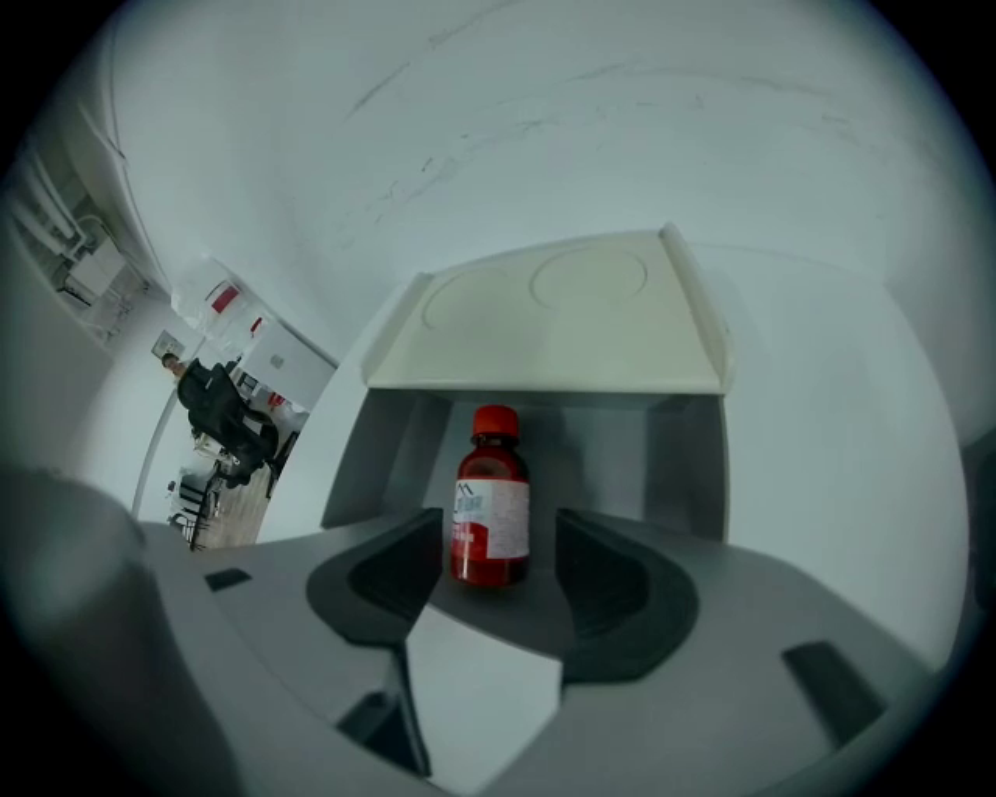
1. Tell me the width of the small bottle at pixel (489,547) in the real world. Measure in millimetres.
40
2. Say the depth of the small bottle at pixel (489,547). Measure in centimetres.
10.7
